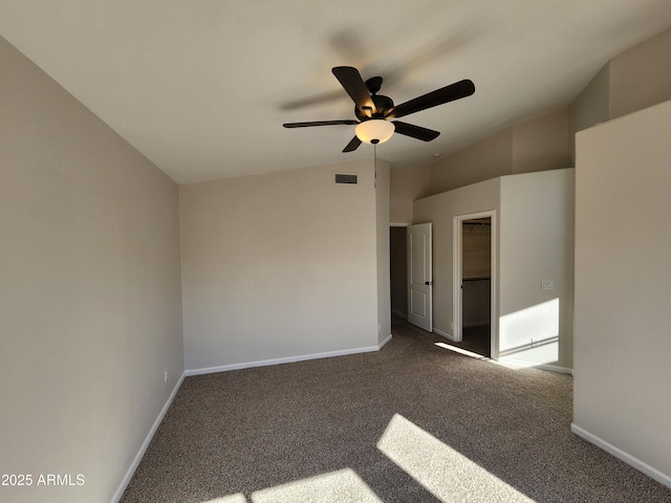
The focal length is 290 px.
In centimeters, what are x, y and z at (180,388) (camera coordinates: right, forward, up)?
(-181, 336, -160)

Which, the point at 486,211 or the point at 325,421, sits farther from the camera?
the point at 486,211

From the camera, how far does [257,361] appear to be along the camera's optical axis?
12.9ft

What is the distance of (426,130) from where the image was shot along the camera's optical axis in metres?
2.30

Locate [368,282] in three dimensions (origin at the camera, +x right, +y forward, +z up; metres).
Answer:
(0.50, 4.34, -0.47)

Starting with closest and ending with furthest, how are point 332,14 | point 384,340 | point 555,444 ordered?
1. point 332,14
2. point 555,444
3. point 384,340

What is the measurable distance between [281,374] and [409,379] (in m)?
1.58

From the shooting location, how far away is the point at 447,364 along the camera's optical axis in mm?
3875

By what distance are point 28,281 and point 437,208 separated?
16.0 ft

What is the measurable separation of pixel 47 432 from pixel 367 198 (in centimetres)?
386

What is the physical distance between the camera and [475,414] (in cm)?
271

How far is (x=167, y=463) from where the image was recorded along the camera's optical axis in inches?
85.1

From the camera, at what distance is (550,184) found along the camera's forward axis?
3.54m

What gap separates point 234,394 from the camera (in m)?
3.17

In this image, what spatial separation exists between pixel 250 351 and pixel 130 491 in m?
2.00

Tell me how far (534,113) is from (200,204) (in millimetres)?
4516

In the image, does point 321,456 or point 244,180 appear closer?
point 321,456

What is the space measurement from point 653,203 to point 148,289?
3.86 meters

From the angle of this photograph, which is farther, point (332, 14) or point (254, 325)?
point (254, 325)

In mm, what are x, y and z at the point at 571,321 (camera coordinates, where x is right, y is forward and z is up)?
(2897, 3520, -854)

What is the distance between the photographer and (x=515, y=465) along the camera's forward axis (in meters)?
2.06

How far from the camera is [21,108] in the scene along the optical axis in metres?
1.17

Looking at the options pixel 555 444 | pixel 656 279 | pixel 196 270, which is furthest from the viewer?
pixel 196 270
